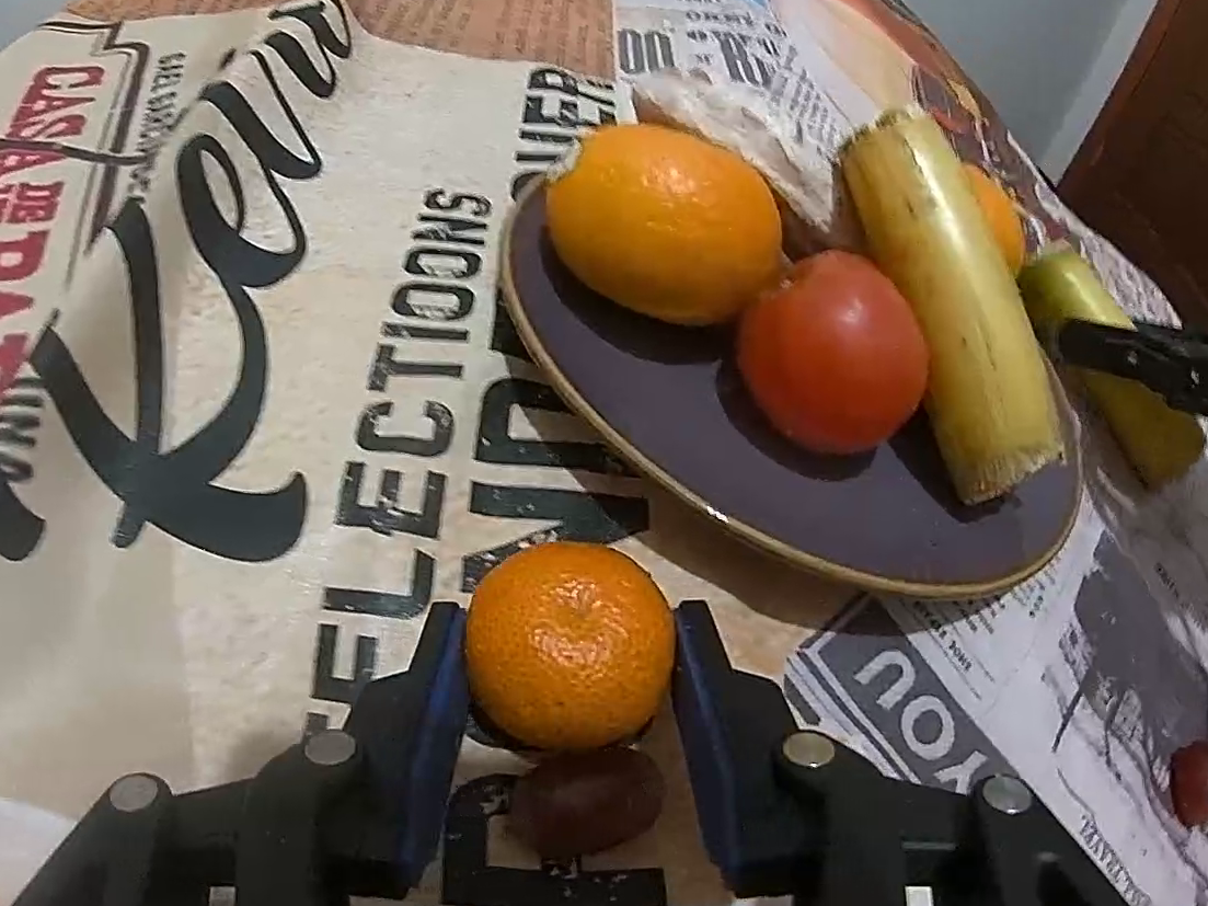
**Want the red tomato at 830,350 farther from the image centre? Push it from which side, left or right?**
left

**If this photo were rotated 180 degrees, which would then sit nearer the top edge, the small dark brown fruit at 574,805 or the small orange at 568,646?**
the small dark brown fruit

**To centre the dark oval plate at 878,518 in the frame, would a right or left pan of the camera help?**
right

**Which direction would be a mistaken instruction for sliding from the red tomato at 830,350 over to the small orange at 568,646 in this image, right or left?**
right

**If this photo were rotated a quarter turn anticlockwise, which part would the dark oval plate at 878,518 end up in, bottom or top?**
top

